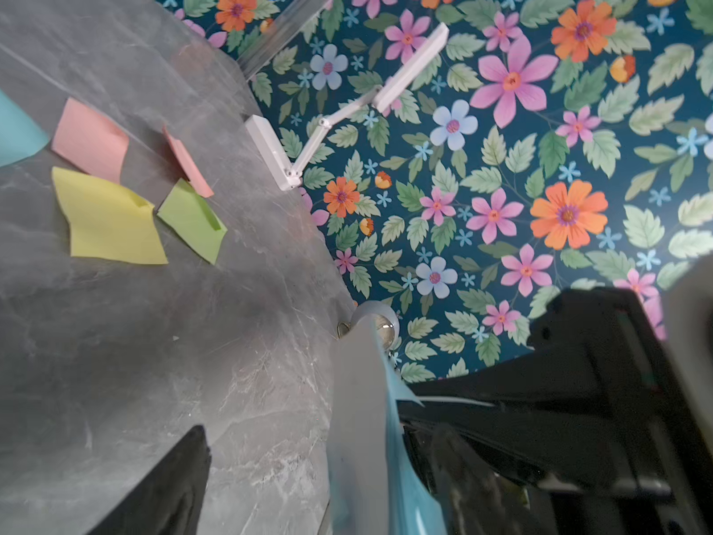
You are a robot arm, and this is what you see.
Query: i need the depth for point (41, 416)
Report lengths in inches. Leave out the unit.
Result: 6
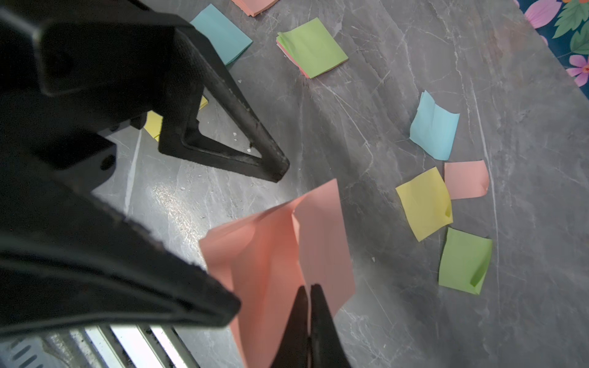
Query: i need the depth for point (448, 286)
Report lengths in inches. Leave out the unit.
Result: 11
